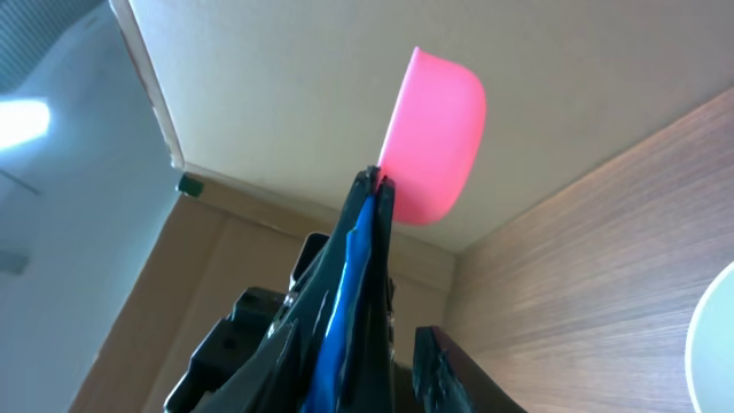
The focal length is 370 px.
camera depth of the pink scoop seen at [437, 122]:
13 centimetres
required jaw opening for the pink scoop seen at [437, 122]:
3 centimetres
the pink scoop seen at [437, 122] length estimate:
6 centimetres
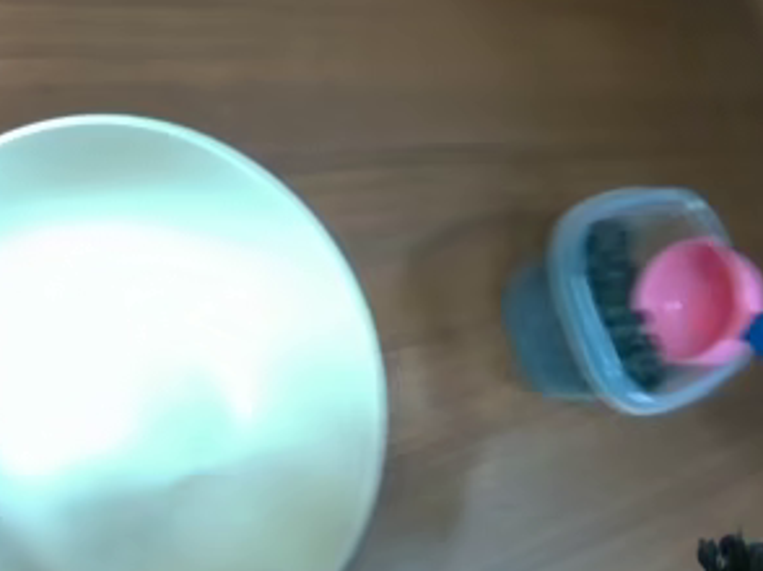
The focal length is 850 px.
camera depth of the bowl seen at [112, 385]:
32 centimetres
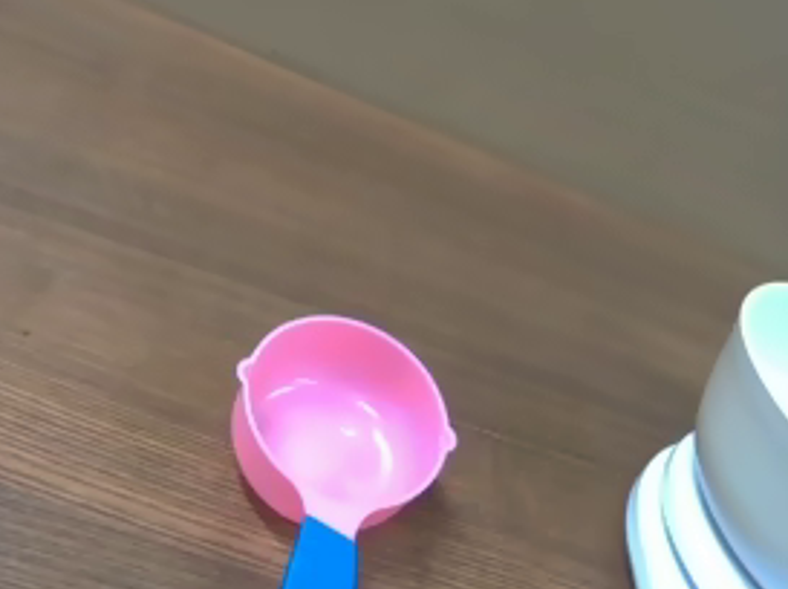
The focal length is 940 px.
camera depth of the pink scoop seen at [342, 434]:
34 centimetres
